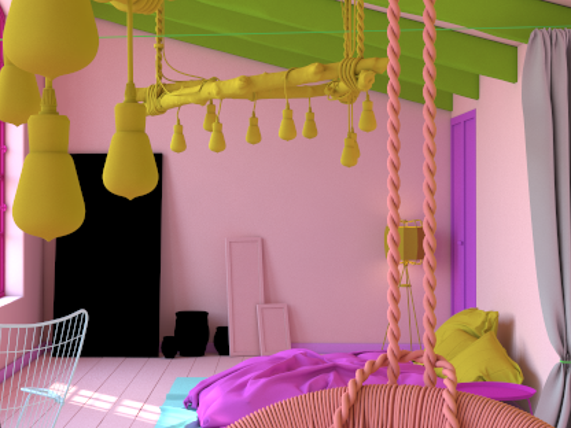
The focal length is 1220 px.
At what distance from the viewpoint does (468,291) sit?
1232 cm

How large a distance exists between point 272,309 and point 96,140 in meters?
2.69

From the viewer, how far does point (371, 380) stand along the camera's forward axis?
29.8ft

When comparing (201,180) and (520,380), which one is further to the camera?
(201,180)

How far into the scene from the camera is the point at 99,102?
1337 cm

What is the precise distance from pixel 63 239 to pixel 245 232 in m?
1.99

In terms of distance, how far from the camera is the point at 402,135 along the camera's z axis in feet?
43.9

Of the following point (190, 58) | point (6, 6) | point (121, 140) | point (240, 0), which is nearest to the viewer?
point (121, 140)

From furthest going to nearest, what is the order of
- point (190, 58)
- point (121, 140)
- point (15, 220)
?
point (190, 58), point (121, 140), point (15, 220)

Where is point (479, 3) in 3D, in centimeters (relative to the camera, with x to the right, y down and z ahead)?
(122, -132, 769)

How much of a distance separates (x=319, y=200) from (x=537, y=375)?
480cm

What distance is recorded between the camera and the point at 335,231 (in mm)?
13418

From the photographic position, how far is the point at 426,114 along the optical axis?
1.29 m

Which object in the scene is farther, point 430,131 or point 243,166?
point 243,166

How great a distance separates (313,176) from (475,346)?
4374 millimetres

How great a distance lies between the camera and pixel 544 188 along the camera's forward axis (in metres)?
7.48

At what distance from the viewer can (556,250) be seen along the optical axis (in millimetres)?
7468

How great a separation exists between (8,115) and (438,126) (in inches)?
442

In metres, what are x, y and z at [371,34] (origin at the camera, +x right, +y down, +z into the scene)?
(0.68, -1.42, 9.68)

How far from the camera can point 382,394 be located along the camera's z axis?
4.17 ft

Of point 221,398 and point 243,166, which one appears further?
point 243,166

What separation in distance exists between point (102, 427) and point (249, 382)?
1.18m

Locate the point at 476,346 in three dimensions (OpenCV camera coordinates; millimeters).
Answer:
(1456, 1008, 9413)
